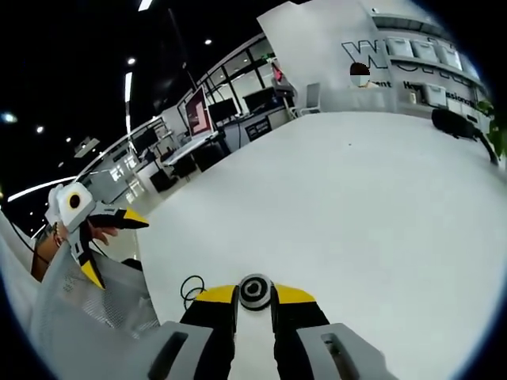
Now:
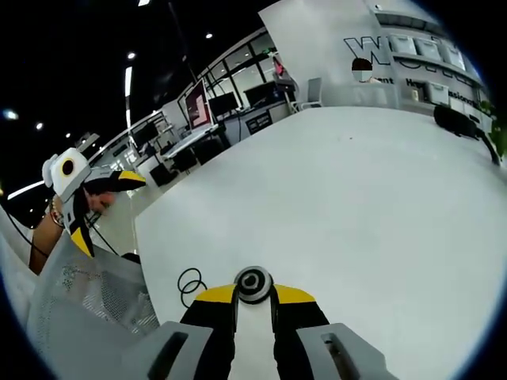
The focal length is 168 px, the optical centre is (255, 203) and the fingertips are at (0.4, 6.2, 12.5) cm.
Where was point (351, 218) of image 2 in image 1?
[350, 224]
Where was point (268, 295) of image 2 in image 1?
[270, 302]
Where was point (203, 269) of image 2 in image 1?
[204, 276]
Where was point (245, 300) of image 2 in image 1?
[247, 307]
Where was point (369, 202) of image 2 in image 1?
[368, 207]
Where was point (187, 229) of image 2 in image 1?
[188, 236]
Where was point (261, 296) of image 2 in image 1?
[263, 303]
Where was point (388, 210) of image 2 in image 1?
[387, 215]
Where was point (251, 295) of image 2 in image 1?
[254, 302]
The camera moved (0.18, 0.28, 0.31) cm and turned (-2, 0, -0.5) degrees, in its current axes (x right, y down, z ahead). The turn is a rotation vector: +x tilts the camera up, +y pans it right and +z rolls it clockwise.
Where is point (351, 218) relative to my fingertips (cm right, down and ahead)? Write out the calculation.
In image 1: (350, 224)
Lens distortion: too large to triangulate
Depth by eye ≈ 20.4 cm
Right of the camera ≈ 13.2 cm
Down from the camera ≈ 2.0 cm
From the fingertips = (right, down, depth) - fingertips = (13.2, 2.0, 20.4) - (0.4, 6.2, 12.5) = (12.8, -4.2, 7.9) cm
If I closed now, would that point be between the fingertips? no
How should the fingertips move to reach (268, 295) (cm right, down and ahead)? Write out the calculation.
In image 1: (270, 302)
Lens distortion: too large to triangulate
Depth by eye ≈ 15.5 cm
Right of the camera ≈ 1.4 cm
Down from the camera ≈ 9.5 cm
From the fingertips = (right, down, depth) - fingertips = (1.4, 9.5, 15.5) - (0.4, 6.2, 12.5) = (1.0, 3.3, 3.0) cm
If I closed now, would that point be between the fingertips? no
